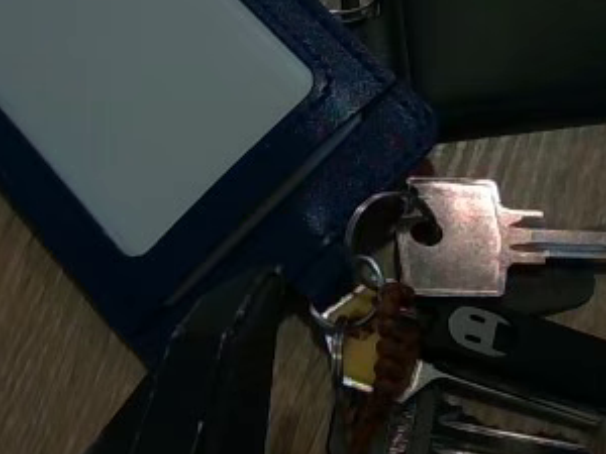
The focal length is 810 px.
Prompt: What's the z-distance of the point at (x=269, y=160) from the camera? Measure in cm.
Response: about 15.8 cm

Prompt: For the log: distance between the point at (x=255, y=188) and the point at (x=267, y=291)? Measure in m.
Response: about 0.057 m

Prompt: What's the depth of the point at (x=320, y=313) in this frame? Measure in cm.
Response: about 15.5 cm

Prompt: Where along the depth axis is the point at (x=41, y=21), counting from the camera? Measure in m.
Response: about 0.173 m

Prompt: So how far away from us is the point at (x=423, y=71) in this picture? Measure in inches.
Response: about 6.5 in

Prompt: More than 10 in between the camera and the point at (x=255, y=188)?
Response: nope

